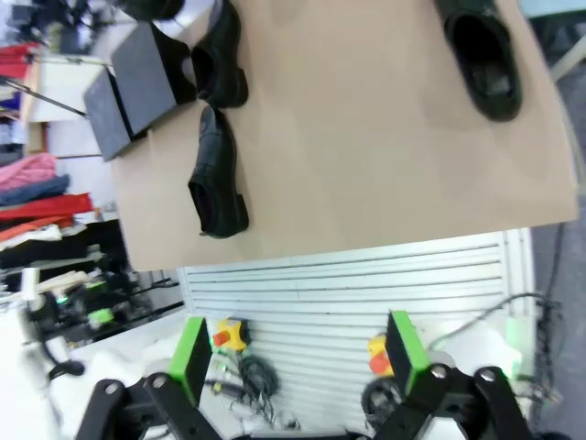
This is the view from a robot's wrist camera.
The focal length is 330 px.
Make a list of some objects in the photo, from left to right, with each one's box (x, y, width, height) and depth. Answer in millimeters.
- pink folded cloth: [0, 153, 56, 38], 1750 mm
- blue folded cloth: [0, 174, 70, 32], 1703 mm
- red folded cloth: [0, 193, 92, 27], 1766 mm
- black leather shoe: [189, 106, 60, 132], 614 mm
- black leather shoe: [191, 0, 57, 107], 559 mm
- black leather shoe: [435, 0, 87, 122], 323 mm

